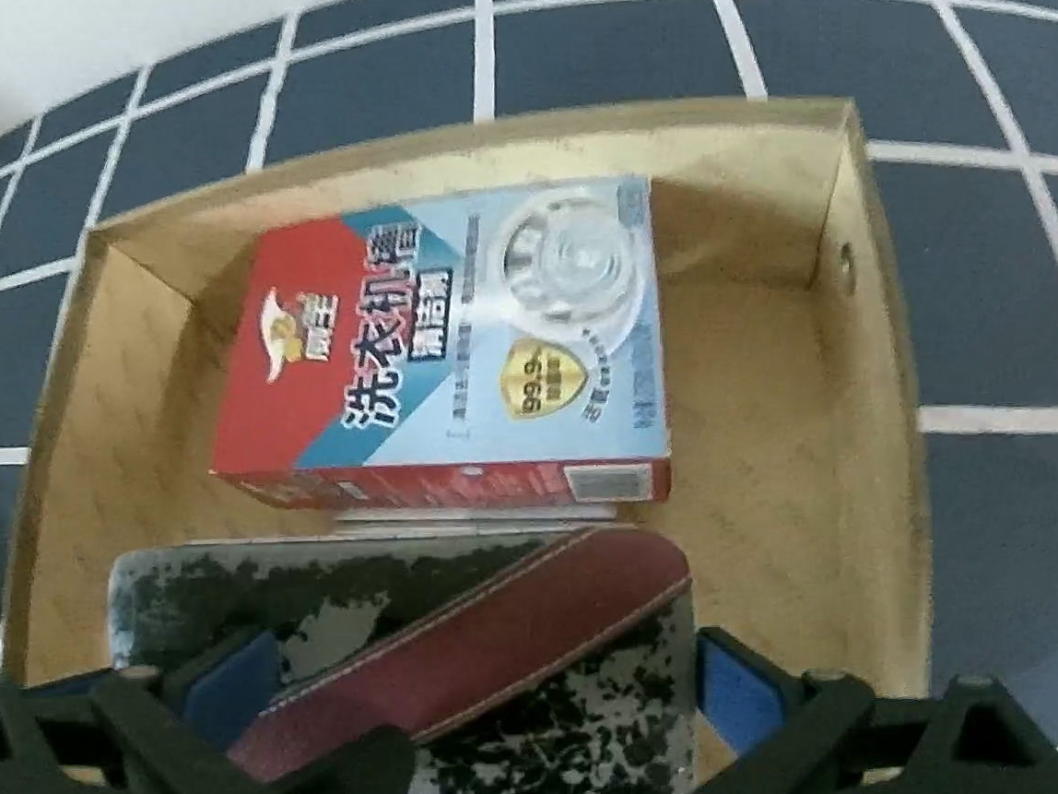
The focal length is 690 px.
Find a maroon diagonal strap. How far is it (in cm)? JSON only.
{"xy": [565, 598], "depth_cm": 12.5}
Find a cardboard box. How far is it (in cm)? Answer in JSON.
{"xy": [463, 349], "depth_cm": 22.6}
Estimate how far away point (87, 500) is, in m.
0.26
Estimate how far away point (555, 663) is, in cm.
12.2
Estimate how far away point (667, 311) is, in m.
0.29
